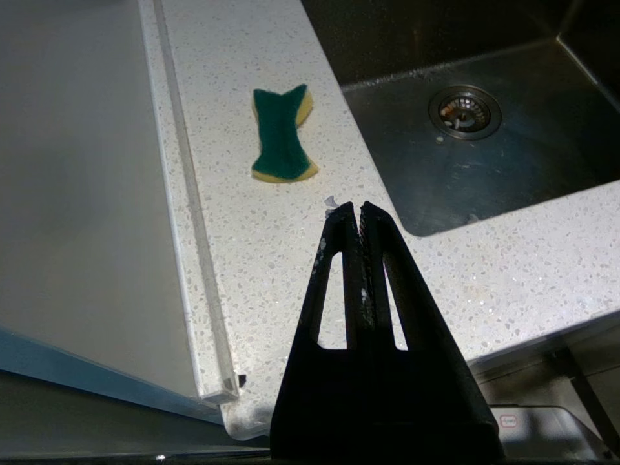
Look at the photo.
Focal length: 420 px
1. If the arm was aimed at the drain but stopped at the sponge, on which side of its target did it miss, left or right?
left
2. If the image were flipped top to bottom before planning, on which side, left or right, would the steel sink basin seen at (526, 99) appear?
right
3. Between the sponge and the drain, which would max() with key set to pixel x return, the drain or the sponge?
the drain
4. Would pulling the steel sink basin seen at (526, 99) to the right bring it closer to the centre of the photo?
no
